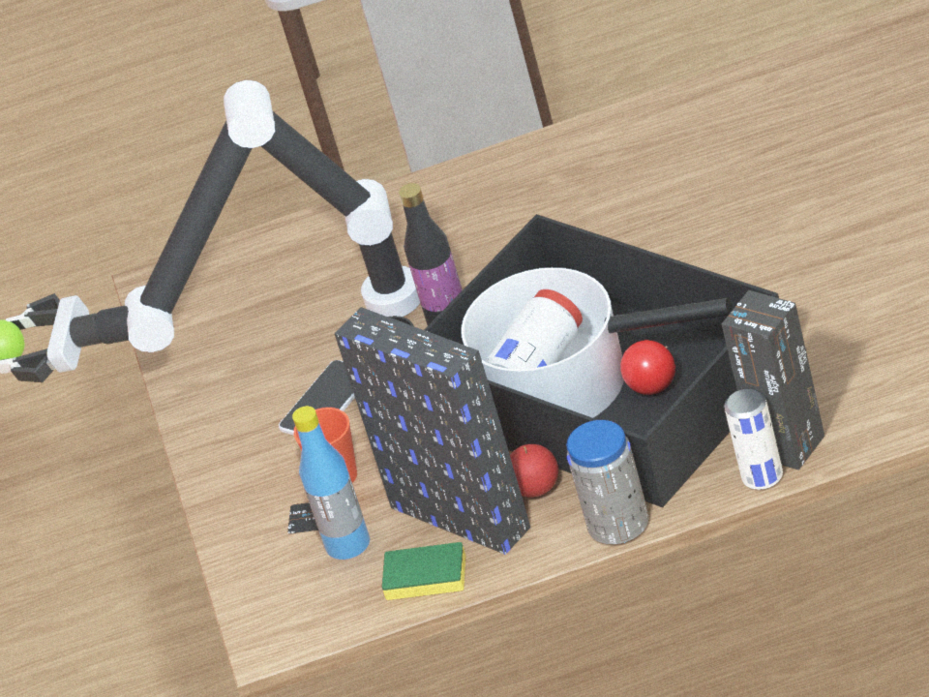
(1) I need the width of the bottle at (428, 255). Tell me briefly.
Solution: The bottle at (428, 255): about 0.06 meters.
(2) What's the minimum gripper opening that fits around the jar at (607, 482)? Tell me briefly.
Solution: I'd put it at 0.08 meters.
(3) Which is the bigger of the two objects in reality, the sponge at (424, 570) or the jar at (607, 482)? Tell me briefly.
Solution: It's the jar.
